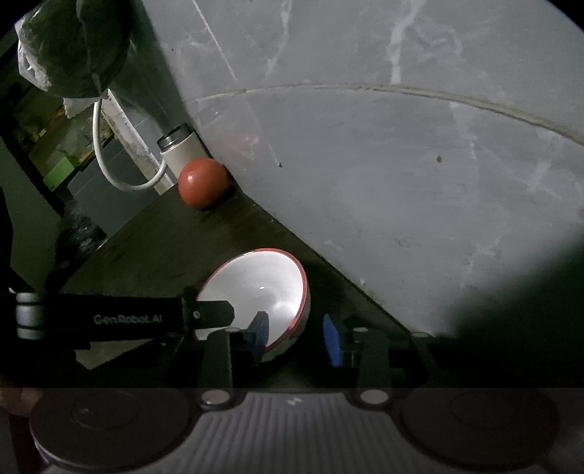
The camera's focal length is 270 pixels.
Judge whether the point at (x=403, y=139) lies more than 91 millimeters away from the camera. no
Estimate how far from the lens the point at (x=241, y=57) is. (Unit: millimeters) The depth is 100 millimeters.
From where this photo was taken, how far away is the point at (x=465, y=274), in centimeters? 8 centimeters, roughly.
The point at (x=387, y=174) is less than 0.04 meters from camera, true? no
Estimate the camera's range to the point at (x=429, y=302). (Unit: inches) Roughly 4 inches.
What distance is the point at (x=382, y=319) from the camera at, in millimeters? Somewhere near 167 millimeters.
